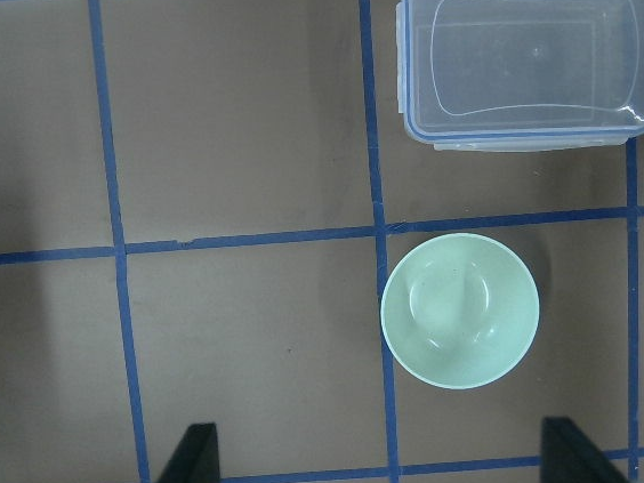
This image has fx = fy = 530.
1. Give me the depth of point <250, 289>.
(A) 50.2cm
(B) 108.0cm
A
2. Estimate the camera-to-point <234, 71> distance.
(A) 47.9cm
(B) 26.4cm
A
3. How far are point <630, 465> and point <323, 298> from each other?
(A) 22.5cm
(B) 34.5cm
B
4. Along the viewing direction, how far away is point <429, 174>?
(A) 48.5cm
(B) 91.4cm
A
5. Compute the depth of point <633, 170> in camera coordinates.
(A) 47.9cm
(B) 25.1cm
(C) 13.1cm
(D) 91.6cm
A
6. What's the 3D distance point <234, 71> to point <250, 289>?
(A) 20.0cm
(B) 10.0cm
A
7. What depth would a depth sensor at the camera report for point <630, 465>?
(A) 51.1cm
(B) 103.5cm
A
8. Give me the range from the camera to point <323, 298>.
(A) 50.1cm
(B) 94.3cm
A
